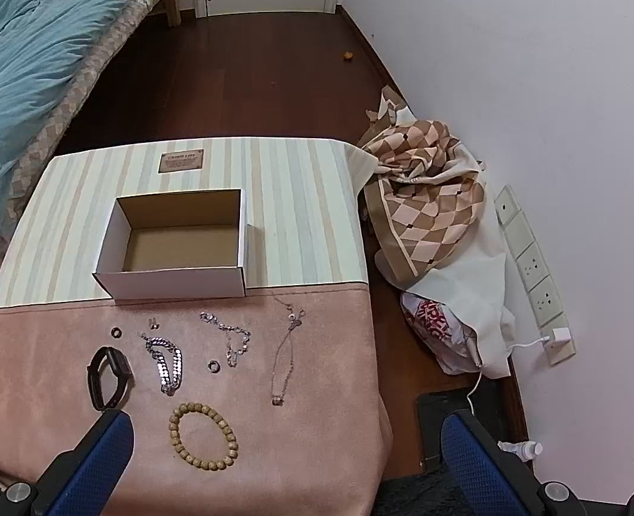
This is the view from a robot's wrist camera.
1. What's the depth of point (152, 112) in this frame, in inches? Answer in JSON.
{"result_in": 53.9}
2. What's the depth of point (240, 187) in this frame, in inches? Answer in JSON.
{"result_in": 21.8}
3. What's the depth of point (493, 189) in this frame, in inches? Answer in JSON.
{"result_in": 35.5}
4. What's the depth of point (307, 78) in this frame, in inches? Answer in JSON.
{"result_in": 62.4}
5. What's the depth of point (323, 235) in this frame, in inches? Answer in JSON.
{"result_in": 20.3}
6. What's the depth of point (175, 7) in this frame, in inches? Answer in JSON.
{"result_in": 72.8}
